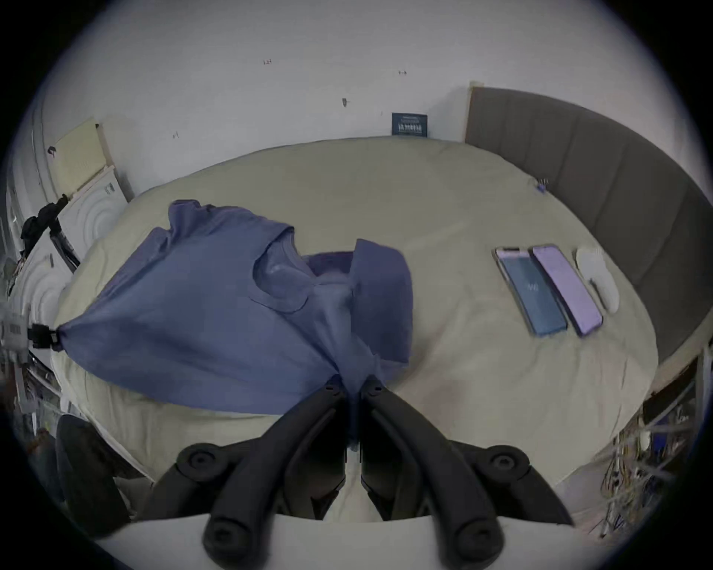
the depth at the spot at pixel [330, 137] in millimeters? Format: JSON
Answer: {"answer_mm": 860}
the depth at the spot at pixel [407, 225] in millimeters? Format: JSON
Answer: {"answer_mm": 306}
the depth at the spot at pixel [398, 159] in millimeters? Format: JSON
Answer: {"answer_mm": 522}
